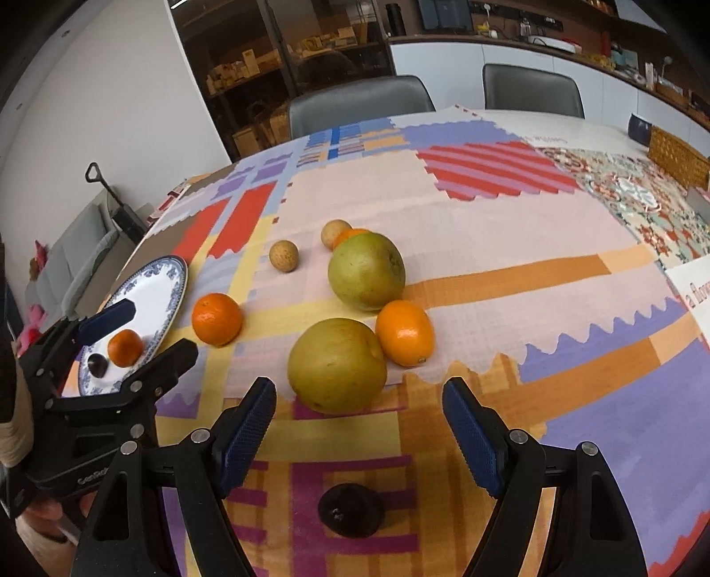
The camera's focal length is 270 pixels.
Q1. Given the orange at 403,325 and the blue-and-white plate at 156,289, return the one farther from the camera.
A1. the blue-and-white plate

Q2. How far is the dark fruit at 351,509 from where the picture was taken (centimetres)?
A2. 9.0 centimetres

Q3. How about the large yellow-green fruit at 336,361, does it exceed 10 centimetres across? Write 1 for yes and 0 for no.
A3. 0

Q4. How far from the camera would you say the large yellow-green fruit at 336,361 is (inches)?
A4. 4.6 inches

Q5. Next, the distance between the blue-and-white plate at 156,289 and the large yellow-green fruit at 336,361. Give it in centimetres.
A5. 28.7 centimetres

